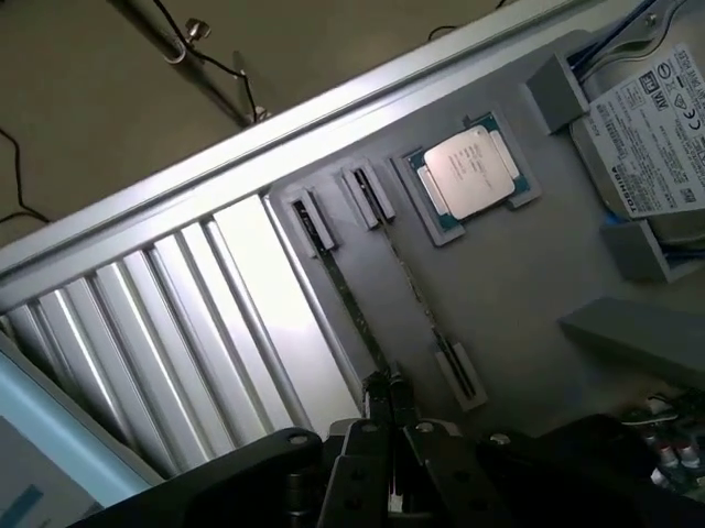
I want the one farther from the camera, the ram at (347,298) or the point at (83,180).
the point at (83,180)
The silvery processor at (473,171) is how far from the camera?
23 centimetres from the camera.
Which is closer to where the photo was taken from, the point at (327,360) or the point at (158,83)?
The point at (327,360) is nearer the lens.
